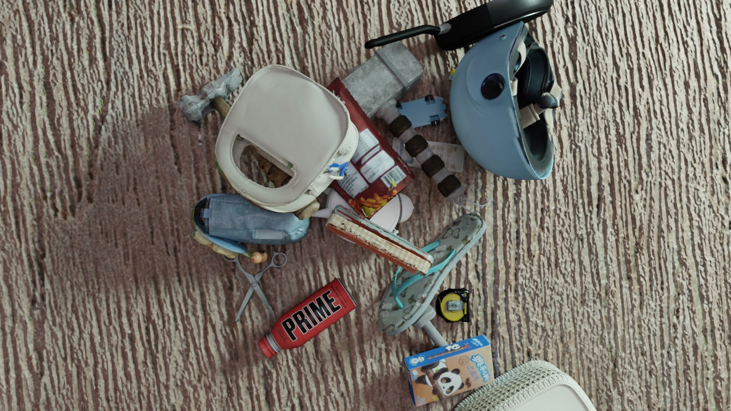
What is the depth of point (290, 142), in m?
0.75
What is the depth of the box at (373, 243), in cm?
84.7
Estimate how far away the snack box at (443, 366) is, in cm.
92.2
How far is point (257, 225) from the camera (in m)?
0.81
